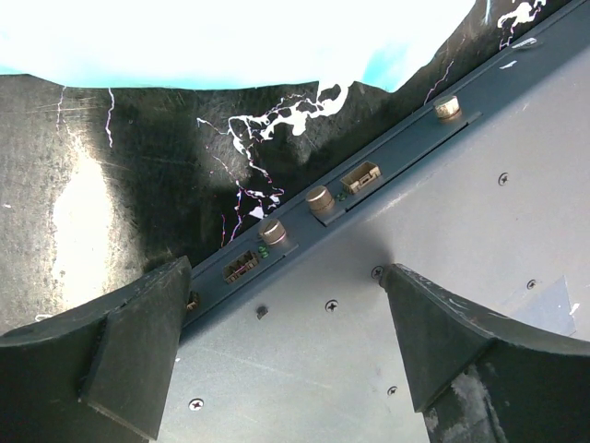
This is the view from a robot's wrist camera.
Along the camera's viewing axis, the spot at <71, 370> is 6.7 centimeters out.
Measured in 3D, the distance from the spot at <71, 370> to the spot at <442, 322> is 8.9 centimeters.
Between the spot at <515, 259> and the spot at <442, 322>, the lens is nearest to the spot at <442, 322>.
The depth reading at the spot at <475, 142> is 14.2 centimeters.
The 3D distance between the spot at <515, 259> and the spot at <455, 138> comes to 7.4 centimeters.
